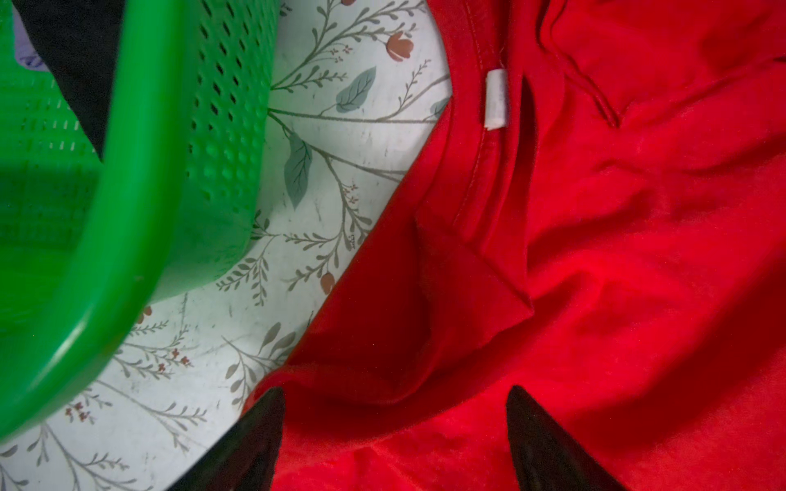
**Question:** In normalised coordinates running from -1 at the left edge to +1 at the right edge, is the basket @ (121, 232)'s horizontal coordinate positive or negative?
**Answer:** negative

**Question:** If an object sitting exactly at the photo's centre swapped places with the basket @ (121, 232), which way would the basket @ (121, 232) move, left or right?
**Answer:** right

